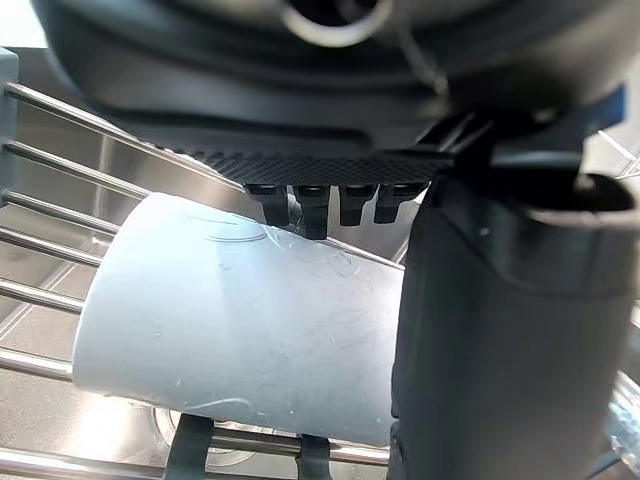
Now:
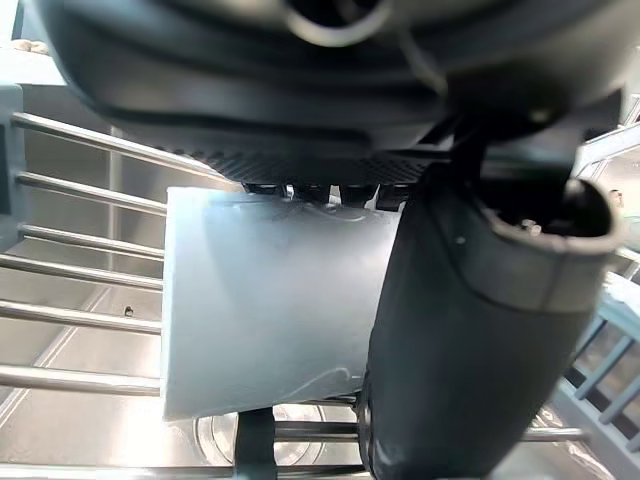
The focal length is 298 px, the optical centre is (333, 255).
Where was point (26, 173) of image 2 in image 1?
[14, 142]
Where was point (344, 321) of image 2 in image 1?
[282, 354]
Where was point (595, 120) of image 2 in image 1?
on the gripper
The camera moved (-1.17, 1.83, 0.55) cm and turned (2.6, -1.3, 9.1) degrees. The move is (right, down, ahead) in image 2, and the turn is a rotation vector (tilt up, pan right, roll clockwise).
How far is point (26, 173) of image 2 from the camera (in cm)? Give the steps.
Match in image 1: (14, 142)
Lens distortion: too large to triangulate
Depth by eye: about 15.6 cm
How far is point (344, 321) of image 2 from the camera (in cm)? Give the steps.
Match in image 1: (282, 354)
Lens distortion: small
Without the rotation = (282, 354) rotated by (-2.6, 1.3, -9.1) degrees = (306, 375)
Parallax in y = 375 - 321 = 54 px
Pixels from centre = 375 - 255 = 120 px
Depth = (focal length * move down - pixels from centre * move ahead) / parallax = (298 * 1.83 - 120 * 0.55) / 54 = (545.34 - 66) / 54 = 479.34 / 54 = 8.9 cm
